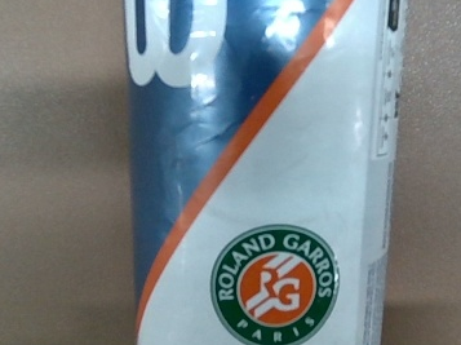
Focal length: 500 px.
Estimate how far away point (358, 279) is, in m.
0.12
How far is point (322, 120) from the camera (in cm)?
10.6
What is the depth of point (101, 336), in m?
0.19
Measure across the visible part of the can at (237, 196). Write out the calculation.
Real size ~ 6.4 cm
Endpoints: (132, 196), (390, 196)
Apparent size = 390 - 132 = 258 px
